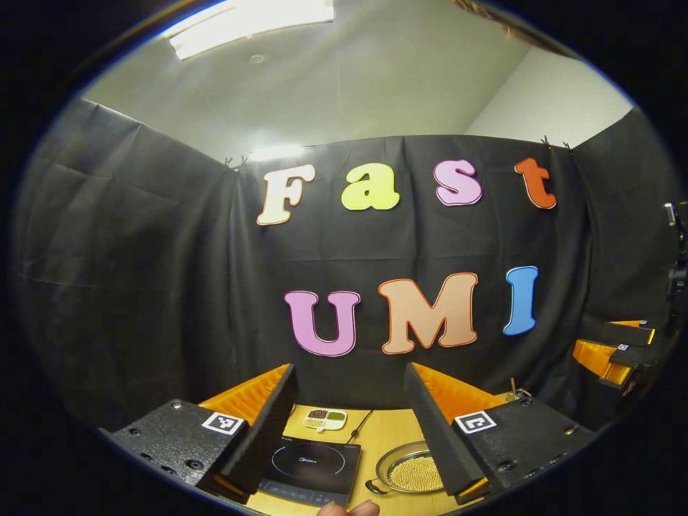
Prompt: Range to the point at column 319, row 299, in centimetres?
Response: Roughly 81.0 cm.

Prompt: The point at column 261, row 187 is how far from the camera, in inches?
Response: Roughly 38.7 in.

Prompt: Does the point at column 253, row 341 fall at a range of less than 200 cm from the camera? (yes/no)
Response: Yes.

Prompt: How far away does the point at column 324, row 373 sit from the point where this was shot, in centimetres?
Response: Roughly 78.8 cm.

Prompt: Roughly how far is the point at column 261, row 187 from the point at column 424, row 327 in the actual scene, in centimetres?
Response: Roughly 95.7 cm.

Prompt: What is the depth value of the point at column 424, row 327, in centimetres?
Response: Roughly 70.2 cm.

